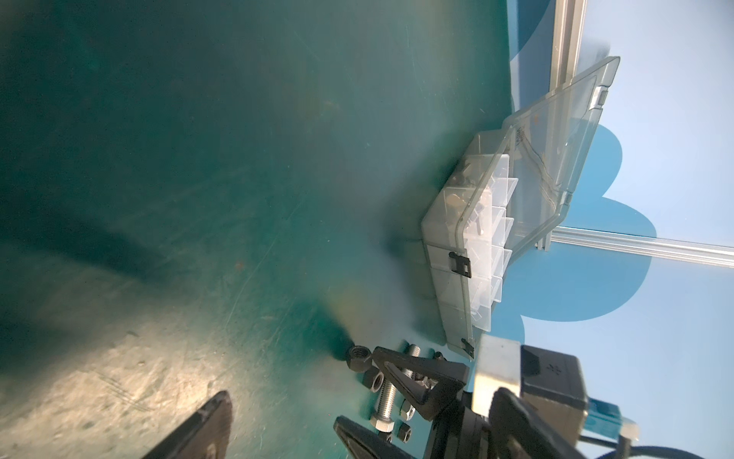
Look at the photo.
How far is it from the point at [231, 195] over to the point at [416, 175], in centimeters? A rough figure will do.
about 18 cm
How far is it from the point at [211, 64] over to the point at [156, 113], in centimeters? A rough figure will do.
about 3 cm
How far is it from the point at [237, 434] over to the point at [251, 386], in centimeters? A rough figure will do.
about 3 cm
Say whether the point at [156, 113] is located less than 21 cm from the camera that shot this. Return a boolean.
true
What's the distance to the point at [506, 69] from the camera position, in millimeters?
about 415 mm
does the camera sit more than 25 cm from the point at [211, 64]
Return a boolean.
false
